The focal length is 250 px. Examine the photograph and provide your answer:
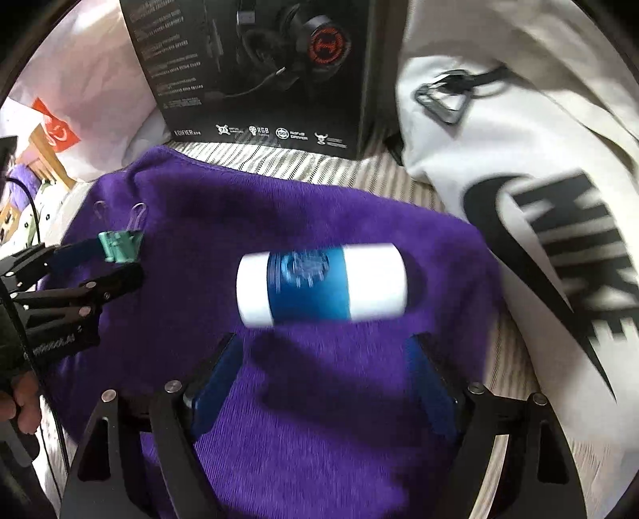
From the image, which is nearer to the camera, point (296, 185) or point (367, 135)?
point (296, 185)

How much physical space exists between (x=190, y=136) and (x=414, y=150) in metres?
0.22

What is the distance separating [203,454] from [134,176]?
8.12 inches

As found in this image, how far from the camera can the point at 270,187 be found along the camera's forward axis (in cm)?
13.0

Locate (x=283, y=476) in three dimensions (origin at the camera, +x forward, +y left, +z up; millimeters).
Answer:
(95, 22, -108)

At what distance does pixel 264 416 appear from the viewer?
0.11 m

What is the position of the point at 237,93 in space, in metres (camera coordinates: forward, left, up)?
(0.148, 0.069, 0.142)

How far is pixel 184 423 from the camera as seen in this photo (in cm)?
5.6

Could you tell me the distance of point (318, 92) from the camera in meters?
0.14

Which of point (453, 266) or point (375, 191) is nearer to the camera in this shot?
point (453, 266)

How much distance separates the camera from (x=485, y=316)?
98mm

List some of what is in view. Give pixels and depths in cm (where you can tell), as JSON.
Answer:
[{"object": "clip", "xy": [120, 243], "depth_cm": 13.7}, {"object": "white Nike bag", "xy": [540, 199]}, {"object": "white-and-blue bottle", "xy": [321, 285], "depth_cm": 10.3}, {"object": "towel", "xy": [319, 420], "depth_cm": 10.9}]

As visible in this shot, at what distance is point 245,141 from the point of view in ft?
0.65

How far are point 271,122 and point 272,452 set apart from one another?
9.01 inches

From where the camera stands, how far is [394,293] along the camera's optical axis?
104 mm

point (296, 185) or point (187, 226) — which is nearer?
point (296, 185)

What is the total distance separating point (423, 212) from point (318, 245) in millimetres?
61

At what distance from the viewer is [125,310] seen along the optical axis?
0.13 meters
